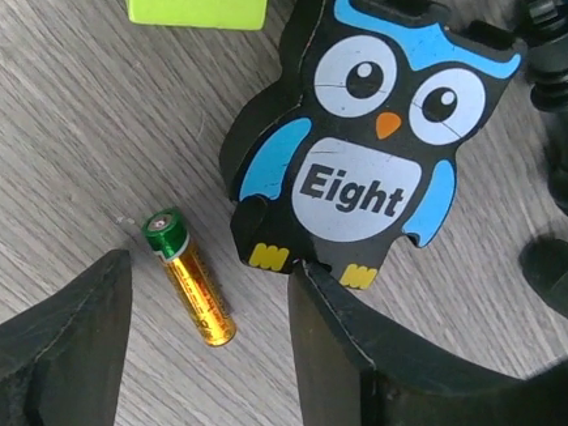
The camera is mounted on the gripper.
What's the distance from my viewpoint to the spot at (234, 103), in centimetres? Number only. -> 13.4
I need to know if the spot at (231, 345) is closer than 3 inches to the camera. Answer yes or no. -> No.
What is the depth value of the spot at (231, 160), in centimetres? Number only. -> 13.0
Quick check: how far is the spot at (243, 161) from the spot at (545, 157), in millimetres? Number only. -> 91
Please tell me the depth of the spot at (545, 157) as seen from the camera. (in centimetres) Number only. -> 16.5
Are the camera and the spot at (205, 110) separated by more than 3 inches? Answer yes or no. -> Yes.
